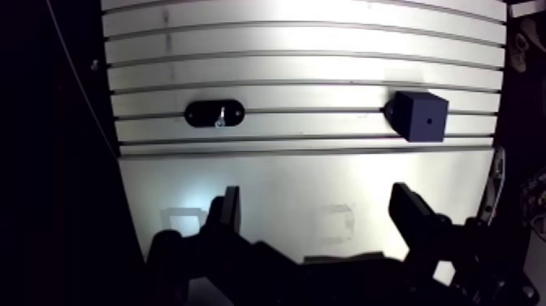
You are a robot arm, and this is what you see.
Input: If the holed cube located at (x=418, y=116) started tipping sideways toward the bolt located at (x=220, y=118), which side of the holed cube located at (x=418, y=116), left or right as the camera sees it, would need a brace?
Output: left
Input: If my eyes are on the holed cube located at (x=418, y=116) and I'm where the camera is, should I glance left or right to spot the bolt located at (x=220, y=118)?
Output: left
